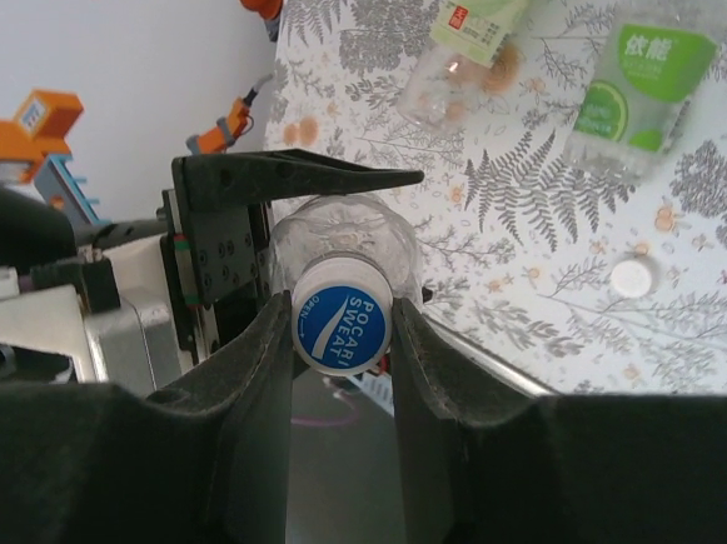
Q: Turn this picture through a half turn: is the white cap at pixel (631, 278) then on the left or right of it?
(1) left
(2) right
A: 1
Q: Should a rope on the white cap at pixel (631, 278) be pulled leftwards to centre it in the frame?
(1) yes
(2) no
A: 1
